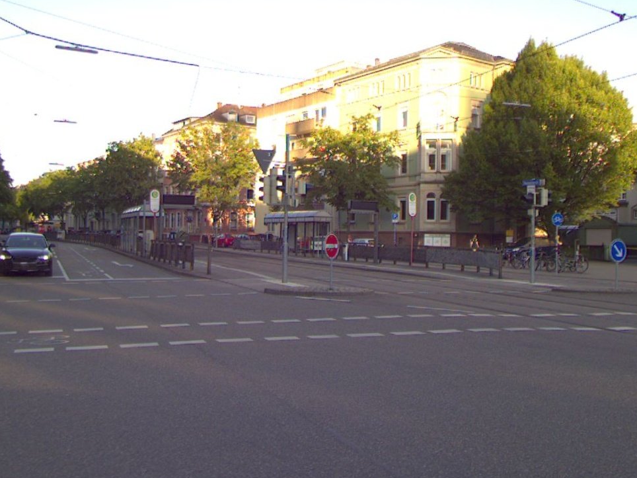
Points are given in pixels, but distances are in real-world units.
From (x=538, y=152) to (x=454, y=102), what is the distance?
823 centimetres

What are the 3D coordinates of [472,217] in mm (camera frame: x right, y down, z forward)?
(12976, -1737, 56719)

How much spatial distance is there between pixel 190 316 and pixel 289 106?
6119 centimetres

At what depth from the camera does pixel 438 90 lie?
55.3 m

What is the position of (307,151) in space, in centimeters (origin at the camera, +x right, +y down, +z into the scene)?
(-121, -851, 6616)

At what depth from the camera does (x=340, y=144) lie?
56121 mm

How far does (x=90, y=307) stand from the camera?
40.3 ft

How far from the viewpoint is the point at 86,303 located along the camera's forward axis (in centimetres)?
1298

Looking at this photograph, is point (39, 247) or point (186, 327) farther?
point (39, 247)

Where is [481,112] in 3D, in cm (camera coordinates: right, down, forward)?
(1181, -890, 4879)

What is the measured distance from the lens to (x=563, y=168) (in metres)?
46.5

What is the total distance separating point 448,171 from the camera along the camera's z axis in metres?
48.8

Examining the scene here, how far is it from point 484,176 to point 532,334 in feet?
124

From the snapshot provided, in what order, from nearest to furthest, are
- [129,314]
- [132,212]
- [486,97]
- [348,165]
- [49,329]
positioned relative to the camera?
[49,329] → [129,314] → [132,212] → [486,97] → [348,165]

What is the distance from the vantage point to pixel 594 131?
1783 inches

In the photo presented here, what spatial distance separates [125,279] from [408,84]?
139 ft

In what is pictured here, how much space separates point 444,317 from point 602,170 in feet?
132

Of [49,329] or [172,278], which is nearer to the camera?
[49,329]

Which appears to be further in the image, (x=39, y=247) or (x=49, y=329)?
(x=39, y=247)

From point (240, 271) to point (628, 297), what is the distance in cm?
1141

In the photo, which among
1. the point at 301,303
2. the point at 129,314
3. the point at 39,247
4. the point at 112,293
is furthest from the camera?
the point at 39,247

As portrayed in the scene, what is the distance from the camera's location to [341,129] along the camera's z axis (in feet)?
174

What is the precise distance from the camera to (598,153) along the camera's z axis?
1803 inches
